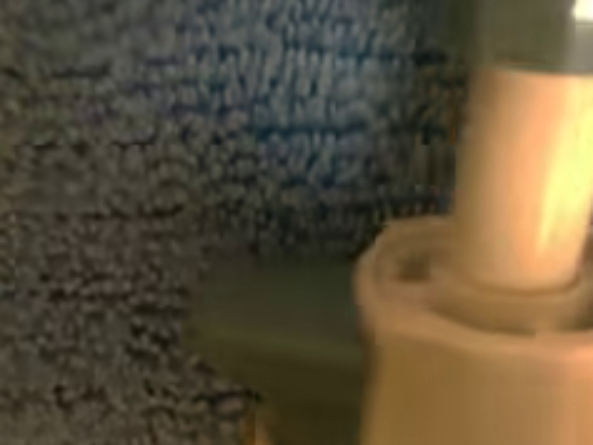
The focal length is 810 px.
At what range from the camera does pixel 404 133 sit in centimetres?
8.0

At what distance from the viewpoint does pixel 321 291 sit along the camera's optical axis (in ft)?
0.263

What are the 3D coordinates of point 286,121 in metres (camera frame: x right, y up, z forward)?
(-0.001, 0.009, 0.078)

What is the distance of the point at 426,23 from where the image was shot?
0.249ft

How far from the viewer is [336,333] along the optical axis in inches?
2.94

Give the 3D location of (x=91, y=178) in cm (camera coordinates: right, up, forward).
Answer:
(-2.0, 0.4, 7.9)

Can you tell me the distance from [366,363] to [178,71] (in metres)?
0.031

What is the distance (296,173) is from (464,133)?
0.054 feet

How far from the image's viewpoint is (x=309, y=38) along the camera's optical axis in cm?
7.5

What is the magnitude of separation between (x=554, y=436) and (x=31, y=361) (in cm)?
5.3

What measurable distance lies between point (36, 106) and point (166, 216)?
1.7cm

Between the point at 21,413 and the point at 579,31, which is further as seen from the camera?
the point at 21,413

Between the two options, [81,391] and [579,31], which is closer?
[579,31]

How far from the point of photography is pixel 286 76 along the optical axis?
77mm

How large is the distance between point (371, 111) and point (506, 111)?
1.4 cm

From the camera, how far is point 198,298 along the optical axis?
0.278 feet

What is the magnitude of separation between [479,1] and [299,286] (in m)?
0.030

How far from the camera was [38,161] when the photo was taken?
0.077 meters

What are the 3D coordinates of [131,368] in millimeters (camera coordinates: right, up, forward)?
(-18, -16, 88)

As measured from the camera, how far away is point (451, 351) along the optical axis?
2.72 inches
